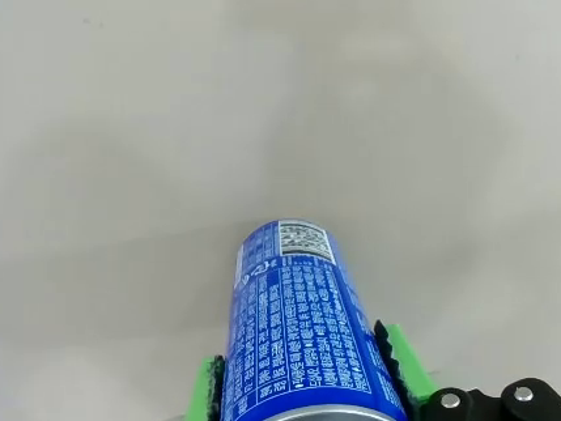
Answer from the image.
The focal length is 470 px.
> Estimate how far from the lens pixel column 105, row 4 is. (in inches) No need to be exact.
7
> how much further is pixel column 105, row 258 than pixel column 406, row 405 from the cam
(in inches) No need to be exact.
5
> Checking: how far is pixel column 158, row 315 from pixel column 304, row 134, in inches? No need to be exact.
5
